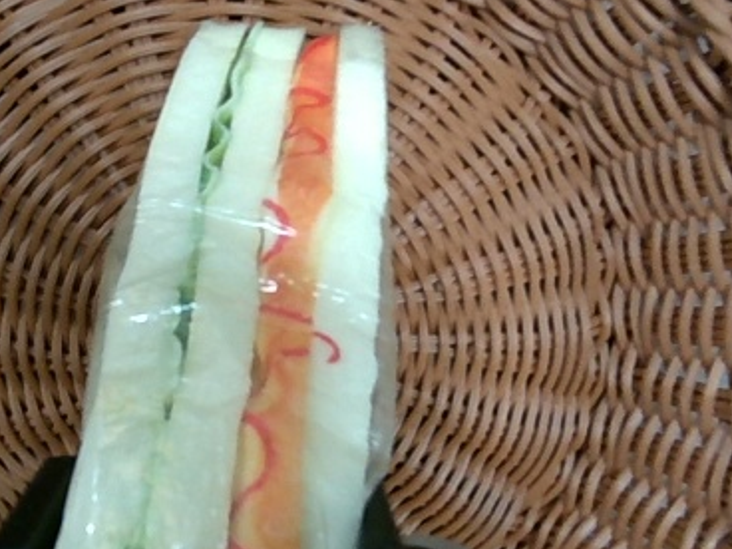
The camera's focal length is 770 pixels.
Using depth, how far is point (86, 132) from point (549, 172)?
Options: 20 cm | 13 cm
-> 13 cm
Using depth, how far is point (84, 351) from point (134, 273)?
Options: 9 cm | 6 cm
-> 9 cm
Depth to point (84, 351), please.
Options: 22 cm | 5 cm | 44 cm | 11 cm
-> 22 cm
